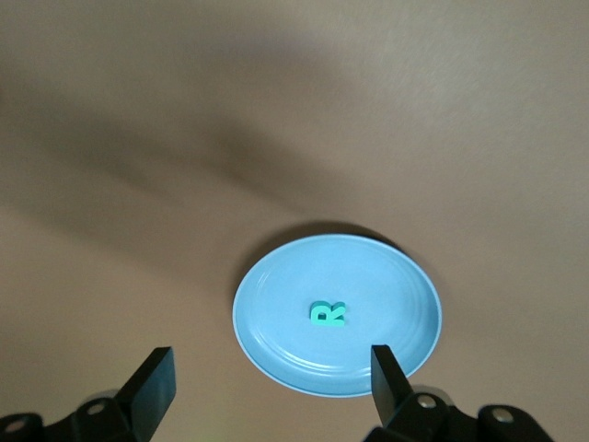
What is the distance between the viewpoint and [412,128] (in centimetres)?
27.9

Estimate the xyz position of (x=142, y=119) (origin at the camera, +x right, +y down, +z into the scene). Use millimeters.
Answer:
(-127, -85, 292)

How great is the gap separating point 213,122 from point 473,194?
22.4 centimetres

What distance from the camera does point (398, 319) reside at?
0.354 metres

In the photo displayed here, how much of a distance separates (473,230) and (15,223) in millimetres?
433

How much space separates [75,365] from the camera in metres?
0.430

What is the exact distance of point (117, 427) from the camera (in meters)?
0.095

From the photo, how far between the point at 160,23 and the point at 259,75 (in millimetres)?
81

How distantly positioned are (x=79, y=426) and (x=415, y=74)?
27.7 centimetres

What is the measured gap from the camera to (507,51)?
0.822ft

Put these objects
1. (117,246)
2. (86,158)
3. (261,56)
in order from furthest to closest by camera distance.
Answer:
(117,246) > (86,158) > (261,56)

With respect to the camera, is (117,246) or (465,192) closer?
(465,192)

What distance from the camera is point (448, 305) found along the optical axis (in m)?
0.347

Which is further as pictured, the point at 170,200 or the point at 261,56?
the point at 170,200

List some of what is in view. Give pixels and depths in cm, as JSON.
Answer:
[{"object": "blue plate", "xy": [276, 322], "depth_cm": 36.6}]

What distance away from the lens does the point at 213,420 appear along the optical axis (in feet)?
1.488

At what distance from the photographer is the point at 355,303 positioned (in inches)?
13.77

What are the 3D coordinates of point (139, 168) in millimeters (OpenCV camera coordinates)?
(-138, -48, 311)
